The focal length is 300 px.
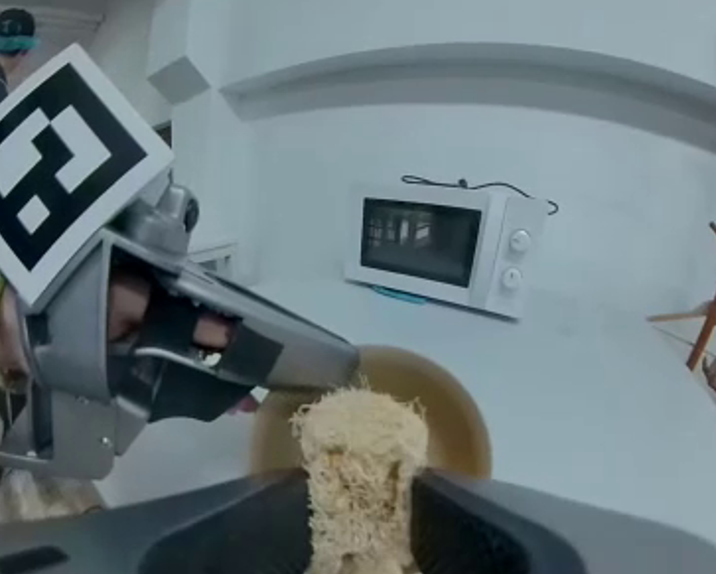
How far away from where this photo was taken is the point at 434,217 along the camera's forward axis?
1.999ft

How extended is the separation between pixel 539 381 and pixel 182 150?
1790 mm

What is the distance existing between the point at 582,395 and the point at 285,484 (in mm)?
452

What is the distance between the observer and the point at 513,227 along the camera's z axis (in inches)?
20.68

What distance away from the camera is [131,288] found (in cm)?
9.2

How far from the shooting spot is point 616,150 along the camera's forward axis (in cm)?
71.3

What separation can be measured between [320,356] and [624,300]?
1.10 m

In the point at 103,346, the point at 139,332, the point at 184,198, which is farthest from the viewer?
the point at 184,198

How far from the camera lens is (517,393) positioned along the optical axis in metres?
0.36

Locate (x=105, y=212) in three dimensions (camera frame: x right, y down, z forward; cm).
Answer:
(-7.4, -2.4, 7.2)

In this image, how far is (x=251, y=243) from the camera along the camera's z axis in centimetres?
151.2

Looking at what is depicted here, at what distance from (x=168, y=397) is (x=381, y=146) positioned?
1126 millimetres

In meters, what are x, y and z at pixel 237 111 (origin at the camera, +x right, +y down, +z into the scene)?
(-0.598, -0.893, 1.357)

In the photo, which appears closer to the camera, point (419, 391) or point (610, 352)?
point (419, 391)

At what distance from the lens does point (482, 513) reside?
0.191ft

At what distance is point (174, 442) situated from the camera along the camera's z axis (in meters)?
0.27

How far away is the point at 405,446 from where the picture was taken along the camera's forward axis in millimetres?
91

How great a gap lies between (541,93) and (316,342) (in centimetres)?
109.8

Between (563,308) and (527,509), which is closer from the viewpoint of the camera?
(527,509)

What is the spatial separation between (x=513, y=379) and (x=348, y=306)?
1.156 feet

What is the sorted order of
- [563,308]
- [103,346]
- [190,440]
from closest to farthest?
[103,346] < [190,440] < [563,308]

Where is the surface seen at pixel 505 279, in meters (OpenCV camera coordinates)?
(0.288, -0.020, 0.548)

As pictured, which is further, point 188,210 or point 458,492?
point 188,210
